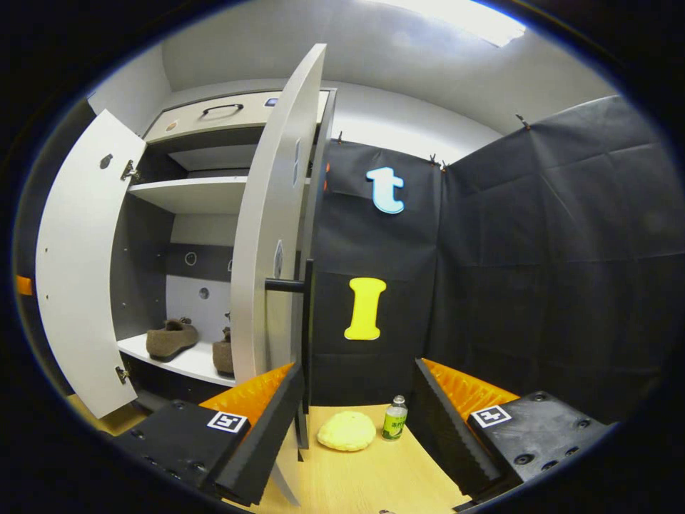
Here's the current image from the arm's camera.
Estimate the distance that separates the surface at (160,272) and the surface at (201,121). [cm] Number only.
53.9
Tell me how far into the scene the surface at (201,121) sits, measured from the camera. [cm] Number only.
40.0
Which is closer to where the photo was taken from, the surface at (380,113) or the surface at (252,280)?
surface at (252,280)
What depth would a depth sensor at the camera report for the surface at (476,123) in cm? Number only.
165.8
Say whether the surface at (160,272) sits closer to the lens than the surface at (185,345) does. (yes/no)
No.
